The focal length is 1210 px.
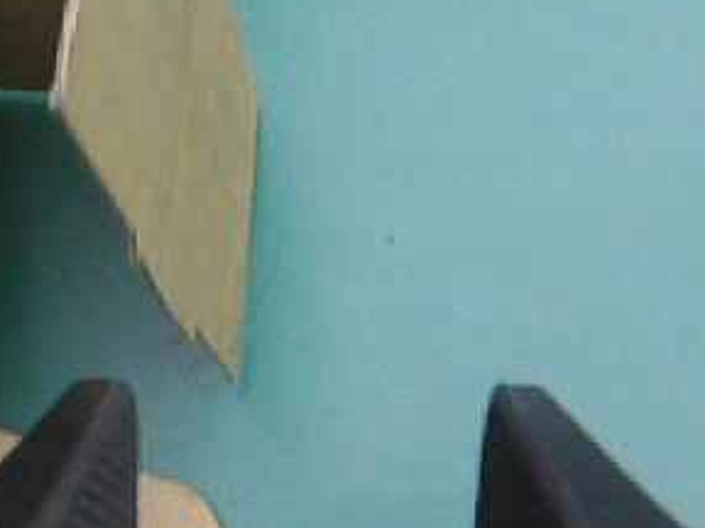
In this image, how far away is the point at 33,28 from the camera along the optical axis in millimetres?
342

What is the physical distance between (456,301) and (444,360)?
0.73 inches

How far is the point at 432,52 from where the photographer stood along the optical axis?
15.46 inches

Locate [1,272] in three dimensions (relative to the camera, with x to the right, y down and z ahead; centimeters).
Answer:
(-10.9, 0.3, 37.4)

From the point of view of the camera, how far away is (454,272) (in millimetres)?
370

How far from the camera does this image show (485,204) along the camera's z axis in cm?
37.8

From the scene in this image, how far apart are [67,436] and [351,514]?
0.821ft

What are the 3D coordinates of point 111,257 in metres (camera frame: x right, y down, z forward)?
(-0.075, -0.002, 0.374)

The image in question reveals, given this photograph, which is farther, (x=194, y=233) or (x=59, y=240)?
(x=59, y=240)

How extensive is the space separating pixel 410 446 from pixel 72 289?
113mm

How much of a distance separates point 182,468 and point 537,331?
0.367 ft

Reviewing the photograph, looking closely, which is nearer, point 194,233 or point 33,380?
point 194,233

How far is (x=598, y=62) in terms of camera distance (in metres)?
0.392

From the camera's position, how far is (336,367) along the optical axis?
0.359m

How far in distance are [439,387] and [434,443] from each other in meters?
0.016

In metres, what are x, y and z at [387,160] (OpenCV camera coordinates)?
(0.011, -0.033, 0.381)

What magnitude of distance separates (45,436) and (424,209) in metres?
0.278

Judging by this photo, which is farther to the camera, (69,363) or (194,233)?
(69,363)

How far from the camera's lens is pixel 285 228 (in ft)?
1.227

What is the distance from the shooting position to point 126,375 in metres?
0.364

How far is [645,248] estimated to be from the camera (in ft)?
1.229
